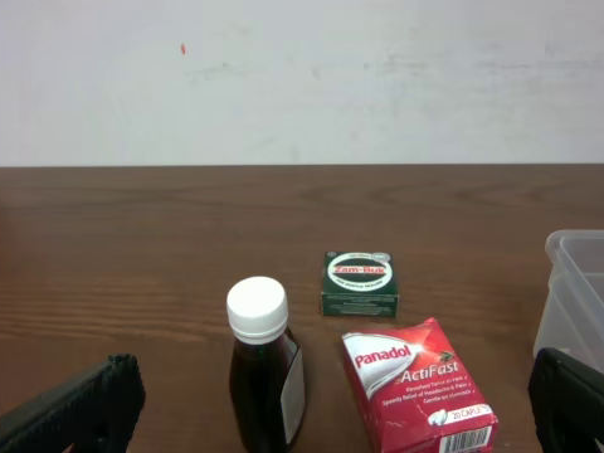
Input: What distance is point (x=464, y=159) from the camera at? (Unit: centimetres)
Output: About 59.2cm
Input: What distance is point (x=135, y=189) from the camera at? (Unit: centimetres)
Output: About 58.1cm
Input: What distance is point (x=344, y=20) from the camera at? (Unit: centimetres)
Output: About 51.4cm
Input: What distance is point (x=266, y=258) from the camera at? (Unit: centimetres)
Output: About 42.2cm
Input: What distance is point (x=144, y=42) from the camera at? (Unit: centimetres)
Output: About 55.4cm
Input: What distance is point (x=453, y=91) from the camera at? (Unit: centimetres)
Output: About 54.4cm
